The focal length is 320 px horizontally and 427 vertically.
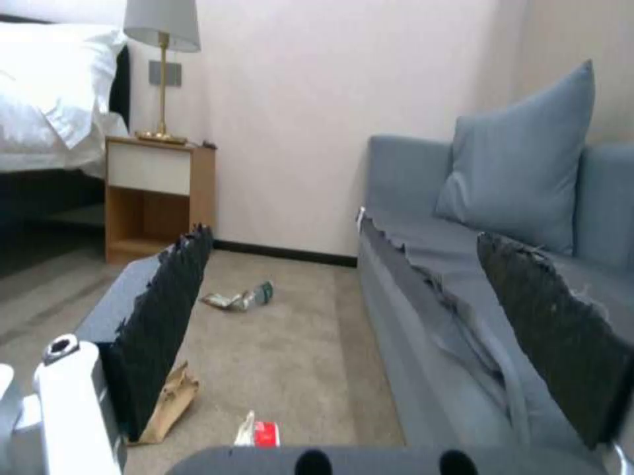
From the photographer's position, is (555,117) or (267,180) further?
(267,180)

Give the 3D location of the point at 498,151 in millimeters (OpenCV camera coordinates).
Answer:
(733, -267, 1296)

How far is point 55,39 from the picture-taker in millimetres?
1507

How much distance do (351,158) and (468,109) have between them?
0.68 m

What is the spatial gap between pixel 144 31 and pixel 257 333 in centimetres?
112.3

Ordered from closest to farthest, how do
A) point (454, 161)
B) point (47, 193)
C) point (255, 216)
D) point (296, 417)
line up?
point (296, 417), point (47, 193), point (454, 161), point (255, 216)

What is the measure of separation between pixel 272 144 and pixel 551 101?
4.196 ft

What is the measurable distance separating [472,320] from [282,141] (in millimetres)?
1498

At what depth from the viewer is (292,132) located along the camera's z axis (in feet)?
5.92

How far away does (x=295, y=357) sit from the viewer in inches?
39.90

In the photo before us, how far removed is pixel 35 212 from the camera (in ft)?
3.95

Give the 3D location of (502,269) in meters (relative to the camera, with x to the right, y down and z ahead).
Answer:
(0.060, 0.007, 0.105)

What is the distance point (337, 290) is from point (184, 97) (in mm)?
1167

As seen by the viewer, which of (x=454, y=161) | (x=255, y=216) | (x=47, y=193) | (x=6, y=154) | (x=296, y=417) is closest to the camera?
(x=296, y=417)

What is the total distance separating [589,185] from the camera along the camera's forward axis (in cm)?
104.8

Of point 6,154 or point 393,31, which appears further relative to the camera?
point 393,31

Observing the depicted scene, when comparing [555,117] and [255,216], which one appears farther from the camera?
[255,216]

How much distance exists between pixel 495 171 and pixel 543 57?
0.61m

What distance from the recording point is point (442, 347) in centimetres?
49.9

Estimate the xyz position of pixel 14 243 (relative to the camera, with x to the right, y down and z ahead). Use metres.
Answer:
(-1.497, 0.015, 1.580)

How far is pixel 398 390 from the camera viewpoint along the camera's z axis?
0.80 metres

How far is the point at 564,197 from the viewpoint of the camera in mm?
1082

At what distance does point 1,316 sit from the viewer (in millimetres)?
1003
